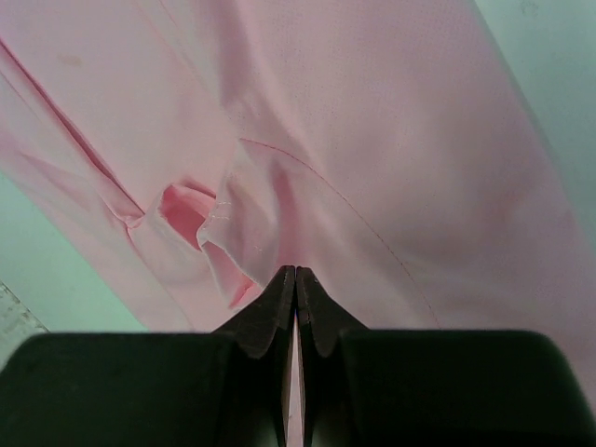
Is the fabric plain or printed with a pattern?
Plain, with visible seams
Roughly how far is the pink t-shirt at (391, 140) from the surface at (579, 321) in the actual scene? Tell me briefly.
113mm or so.
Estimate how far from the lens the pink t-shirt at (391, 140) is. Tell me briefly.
I'd say 148mm.
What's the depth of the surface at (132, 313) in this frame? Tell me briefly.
277mm, roughly.
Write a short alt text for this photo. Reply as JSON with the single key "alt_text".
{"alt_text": "A pink cloth item lying on a pale surface, with dark gripper fingers at the bottom of the view"}
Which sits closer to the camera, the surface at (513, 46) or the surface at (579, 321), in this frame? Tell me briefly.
I'd say the surface at (513, 46).
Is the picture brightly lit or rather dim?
Rather dim
